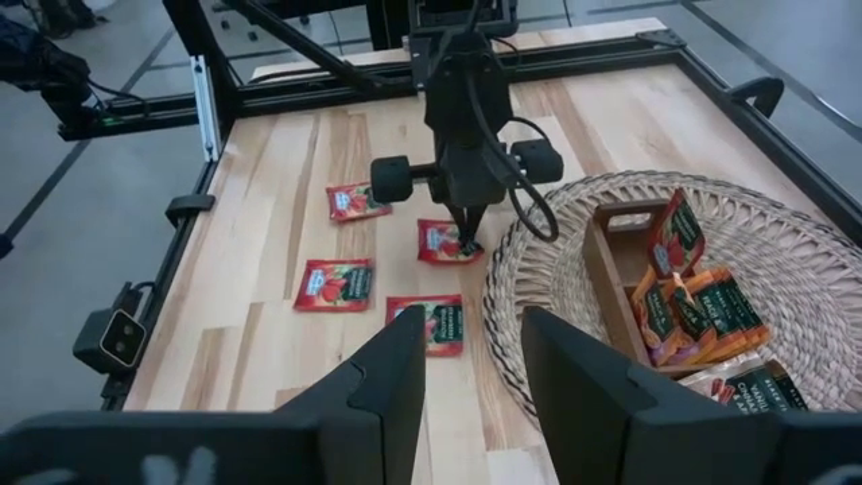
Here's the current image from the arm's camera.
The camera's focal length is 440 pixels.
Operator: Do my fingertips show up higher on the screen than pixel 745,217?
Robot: no
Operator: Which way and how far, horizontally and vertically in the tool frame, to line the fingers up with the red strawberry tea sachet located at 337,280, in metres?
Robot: left by 0.111 meters; down by 0.142 meters
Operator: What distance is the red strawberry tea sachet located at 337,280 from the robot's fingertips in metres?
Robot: 0.369 meters
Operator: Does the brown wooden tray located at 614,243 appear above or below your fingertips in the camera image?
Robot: above
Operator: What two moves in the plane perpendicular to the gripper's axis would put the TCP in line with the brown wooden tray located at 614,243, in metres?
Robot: right by 0.169 meters; down by 0.094 meters
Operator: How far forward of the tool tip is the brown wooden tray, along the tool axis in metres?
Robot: 0.308 meters
